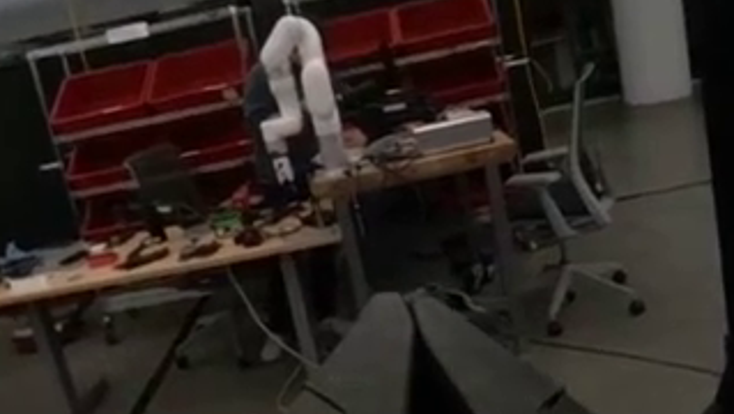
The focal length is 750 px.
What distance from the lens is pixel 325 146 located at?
279.0cm

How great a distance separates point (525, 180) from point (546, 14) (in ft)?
10.534

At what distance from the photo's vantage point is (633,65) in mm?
6489

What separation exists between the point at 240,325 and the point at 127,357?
73.5 cm

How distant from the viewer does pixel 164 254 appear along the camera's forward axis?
307.2cm

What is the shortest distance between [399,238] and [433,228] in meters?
0.174

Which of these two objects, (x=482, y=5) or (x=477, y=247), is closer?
(x=477, y=247)

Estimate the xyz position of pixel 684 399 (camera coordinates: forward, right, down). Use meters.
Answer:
(2.744, 1.160, 0.704)

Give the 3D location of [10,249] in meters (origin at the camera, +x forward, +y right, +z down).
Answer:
(3.440, -1.678, 0.200)

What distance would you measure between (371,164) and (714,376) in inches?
60.36

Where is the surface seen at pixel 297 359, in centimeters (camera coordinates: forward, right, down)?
(357.6, -33.6, 73.6)

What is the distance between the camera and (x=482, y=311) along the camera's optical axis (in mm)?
3262

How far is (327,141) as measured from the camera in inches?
109.29

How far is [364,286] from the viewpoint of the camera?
9.513ft

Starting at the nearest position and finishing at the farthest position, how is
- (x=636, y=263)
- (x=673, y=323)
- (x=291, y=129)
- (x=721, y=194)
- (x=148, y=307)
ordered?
(x=721, y=194)
(x=291, y=129)
(x=673, y=323)
(x=636, y=263)
(x=148, y=307)

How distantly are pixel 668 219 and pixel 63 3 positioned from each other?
4493 mm

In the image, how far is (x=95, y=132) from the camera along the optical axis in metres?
3.789

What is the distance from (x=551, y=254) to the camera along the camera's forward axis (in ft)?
13.145

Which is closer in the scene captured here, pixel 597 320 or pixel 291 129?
pixel 291 129

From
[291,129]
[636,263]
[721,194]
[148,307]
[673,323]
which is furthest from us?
[148,307]

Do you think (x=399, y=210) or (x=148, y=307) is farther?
(x=148, y=307)

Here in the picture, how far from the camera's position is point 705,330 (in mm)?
3196

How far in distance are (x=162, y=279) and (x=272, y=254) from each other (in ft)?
1.477
